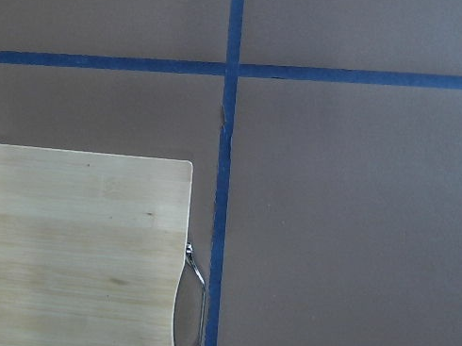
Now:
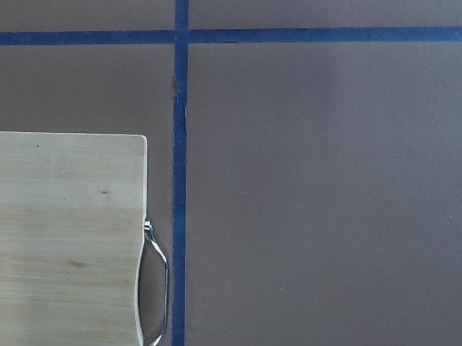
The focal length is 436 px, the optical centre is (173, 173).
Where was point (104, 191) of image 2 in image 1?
[149, 213]
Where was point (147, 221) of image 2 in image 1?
[189, 244]
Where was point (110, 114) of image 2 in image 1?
[159, 139]
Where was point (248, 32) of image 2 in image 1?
[296, 70]
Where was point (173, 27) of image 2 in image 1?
[224, 60]
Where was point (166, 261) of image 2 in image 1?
[204, 284]
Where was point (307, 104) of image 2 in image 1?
[349, 141]
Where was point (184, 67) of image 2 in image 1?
[233, 99]
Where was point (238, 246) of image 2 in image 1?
[273, 273]
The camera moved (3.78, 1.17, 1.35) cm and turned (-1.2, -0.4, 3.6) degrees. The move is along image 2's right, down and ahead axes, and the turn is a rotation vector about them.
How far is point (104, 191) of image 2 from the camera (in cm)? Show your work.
In image 1: (149, 213)
Lens distortion: small
With the camera's turn undone = (149, 213) rotated by (1.2, 0.4, -3.6) degrees = (154, 205)
Parallax in x = 154 − 104 = 50 px
Pixels from centre = 154 − 173 = -19 px
Depth = (focal length × move right − pixels from centre × move ahead) / parallax = (436 × 3.78 − (-19) × 1.35) / 50 = (1648.08 − (-25.65)) / 50 = 1673.73 / 50 = 33.5 cm
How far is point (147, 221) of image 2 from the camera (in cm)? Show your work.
In image 1: (189, 244)
Lens distortion: small
With the camera's turn undone = (189, 244) rotated by (1.2, 0.4, -3.6) degrees = (196, 233)
Parallax in x = 196 − 147 = 49 px
Pixels from centre = 196 − 173 = 23 px
Depth = (focal length × move right − pixels from centre × move ahead) / parallax = (436 × 3.78 − 23 × 1.35) / 49 = (1648.08 − 31.05) / 49 = 1617.03 / 49 = 33.0 cm
